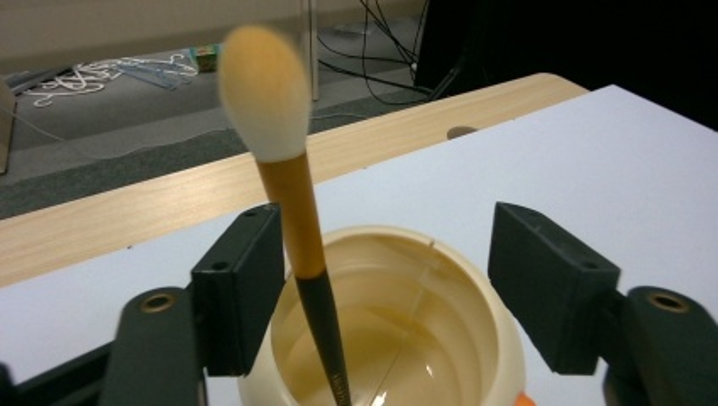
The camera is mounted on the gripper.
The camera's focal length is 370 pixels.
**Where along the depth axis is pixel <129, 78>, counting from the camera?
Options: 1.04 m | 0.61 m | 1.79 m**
1.79 m

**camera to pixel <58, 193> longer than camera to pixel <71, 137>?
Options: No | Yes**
No

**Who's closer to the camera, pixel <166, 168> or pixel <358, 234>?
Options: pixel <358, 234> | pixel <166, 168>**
pixel <358, 234>

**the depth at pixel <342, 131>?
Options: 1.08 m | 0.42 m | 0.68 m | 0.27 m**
0.42 m

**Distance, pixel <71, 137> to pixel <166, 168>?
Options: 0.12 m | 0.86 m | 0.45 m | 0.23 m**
0.45 m

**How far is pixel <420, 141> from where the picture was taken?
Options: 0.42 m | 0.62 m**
0.42 m

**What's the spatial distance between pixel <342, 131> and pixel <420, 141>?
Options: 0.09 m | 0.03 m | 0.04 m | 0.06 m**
0.09 m

